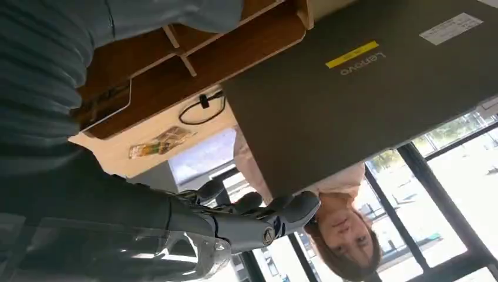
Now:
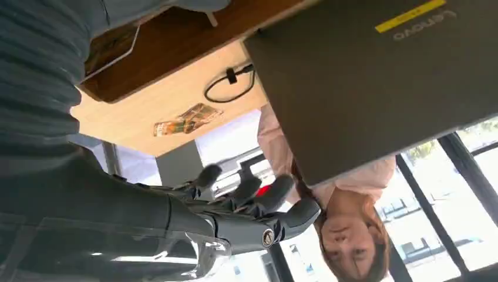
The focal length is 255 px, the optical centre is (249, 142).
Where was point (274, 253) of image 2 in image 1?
[251, 267]
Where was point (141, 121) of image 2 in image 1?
[117, 146]
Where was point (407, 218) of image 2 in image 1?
[376, 222]
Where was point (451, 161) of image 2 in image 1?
[408, 167]
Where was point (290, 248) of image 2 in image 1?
[266, 261]
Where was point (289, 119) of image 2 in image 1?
[258, 144]
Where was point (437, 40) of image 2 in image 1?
[374, 76]
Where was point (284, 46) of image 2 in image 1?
[251, 78]
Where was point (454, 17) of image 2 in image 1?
[384, 57]
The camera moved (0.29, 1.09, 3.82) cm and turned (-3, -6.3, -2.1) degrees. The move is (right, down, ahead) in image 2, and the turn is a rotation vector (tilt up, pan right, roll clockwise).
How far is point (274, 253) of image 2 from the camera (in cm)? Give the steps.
In image 1: (251, 267)
Lens distortion: small
With the camera's turn undone = (251, 267) rotated by (3, 6.3, 2.1) degrees = (275, 252)
Parallax in x = 275 − 274 = 1 px, too small to triangulate
Depth by eye ≈ 321.3 cm
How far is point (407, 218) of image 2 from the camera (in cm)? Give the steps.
In image 1: (376, 222)
Lens distortion: small
With the camera's turn undone = (376, 222) rotated by (3, 6.3, 2.1) degrees = (408, 217)
Parallax in x = 408 − 407 = 1 px, too small to triangulate
Depth by eye ≈ 287.2 cm
